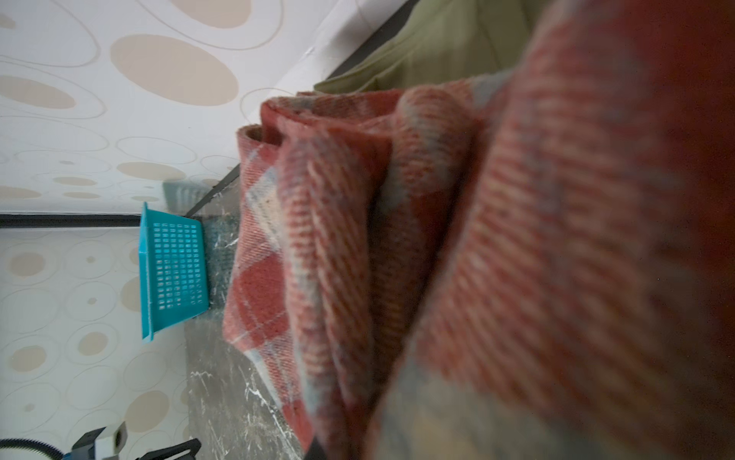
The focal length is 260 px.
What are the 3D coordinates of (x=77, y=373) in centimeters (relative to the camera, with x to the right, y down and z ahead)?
(-79.5, 37.2, 70.1)

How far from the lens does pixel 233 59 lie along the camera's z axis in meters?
0.240

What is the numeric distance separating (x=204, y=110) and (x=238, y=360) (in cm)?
36.6

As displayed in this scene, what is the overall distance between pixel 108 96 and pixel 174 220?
0.333 meters

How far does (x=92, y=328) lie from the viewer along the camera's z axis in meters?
0.731

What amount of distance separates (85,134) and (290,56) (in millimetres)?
327

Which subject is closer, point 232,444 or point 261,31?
point 261,31

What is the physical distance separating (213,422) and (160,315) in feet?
0.912

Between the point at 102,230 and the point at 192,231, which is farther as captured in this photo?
the point at 102,230

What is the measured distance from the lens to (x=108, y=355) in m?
0.745

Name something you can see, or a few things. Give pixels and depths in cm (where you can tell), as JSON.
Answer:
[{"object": "plaid cloth", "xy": [318, 239]}, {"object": "olive-green skirt", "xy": [437, 39]}, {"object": "teal perforated basket", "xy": [175, 270], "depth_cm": 52.8}]

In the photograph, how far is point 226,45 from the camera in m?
0.223

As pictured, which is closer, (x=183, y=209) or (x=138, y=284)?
(x=183, y=209)

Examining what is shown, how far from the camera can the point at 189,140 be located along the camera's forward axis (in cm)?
38.6

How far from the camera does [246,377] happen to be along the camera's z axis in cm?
41.1

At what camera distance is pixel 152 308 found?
0.480m

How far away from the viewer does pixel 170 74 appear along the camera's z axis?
0.824ft

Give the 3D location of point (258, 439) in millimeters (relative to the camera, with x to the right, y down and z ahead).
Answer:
(-161, 291, 378)
